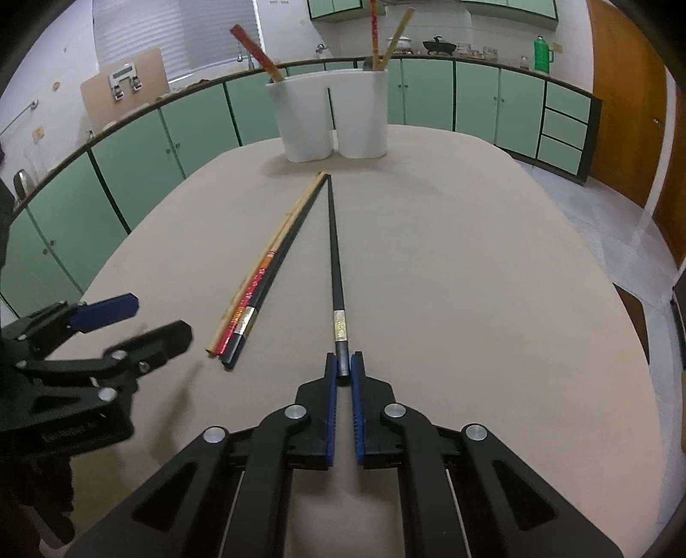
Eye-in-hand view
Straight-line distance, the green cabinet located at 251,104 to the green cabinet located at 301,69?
Roughly 0.524 m.
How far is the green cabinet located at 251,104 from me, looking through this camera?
It's roughly 1.289 m from the lens.
